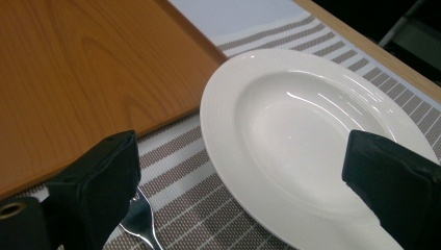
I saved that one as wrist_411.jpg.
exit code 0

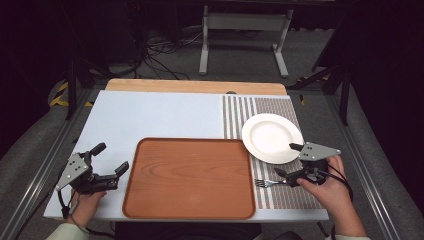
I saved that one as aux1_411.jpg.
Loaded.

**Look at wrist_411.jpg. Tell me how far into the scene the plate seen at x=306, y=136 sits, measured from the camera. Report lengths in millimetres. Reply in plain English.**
Roughly 225 mm.

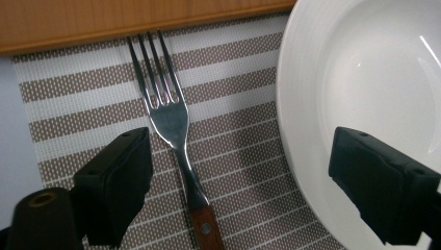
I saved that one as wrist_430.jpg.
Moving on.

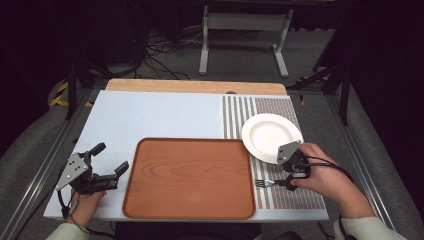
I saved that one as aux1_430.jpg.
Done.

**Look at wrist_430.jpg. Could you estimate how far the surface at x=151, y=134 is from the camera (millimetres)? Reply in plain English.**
Roughly 138 mm.

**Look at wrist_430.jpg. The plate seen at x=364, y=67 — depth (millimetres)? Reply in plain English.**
165 mm or so.

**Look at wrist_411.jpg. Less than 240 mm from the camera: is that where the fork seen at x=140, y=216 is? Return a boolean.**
true

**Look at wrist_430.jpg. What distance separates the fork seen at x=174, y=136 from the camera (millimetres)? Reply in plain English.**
Maybe 139 mm.

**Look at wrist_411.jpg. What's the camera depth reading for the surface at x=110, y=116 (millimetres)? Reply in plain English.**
Somewhere near 199 mm.

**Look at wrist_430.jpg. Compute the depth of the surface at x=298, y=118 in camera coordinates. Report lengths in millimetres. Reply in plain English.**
124 mm, roughly.

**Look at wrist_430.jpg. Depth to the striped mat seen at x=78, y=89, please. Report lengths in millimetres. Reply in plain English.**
It's 130 mm away.

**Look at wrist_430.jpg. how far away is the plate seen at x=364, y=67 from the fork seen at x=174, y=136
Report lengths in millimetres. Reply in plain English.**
The distance is about 145 mm.

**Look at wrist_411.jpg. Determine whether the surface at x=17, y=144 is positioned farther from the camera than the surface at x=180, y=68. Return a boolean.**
false

